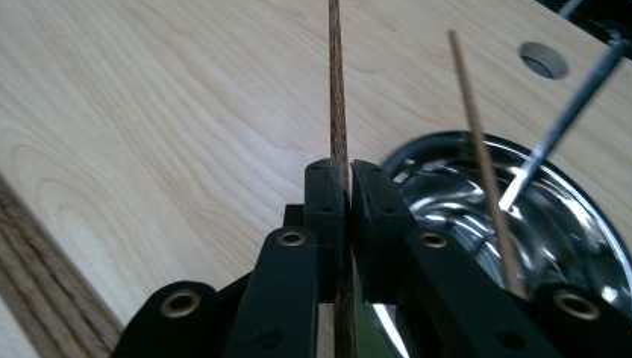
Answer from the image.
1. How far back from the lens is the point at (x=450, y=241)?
The depth is 72 millimeters.
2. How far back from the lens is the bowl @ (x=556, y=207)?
The depth is 178 millimeters.
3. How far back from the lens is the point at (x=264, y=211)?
The depth is 196 millimeters.
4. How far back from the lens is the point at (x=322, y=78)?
The depth is 254 millimeters.
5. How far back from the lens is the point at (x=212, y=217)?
The depth is 189 millimeters.
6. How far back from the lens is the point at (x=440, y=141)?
The depth is 175 millimeters.
